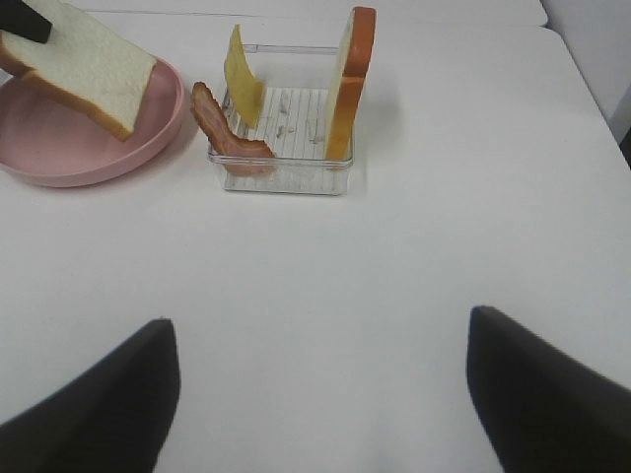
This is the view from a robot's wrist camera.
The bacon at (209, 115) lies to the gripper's left.
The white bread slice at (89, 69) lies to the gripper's left.
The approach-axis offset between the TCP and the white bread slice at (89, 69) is 38 centimeters.
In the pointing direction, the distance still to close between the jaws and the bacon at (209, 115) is 34 centimeters.
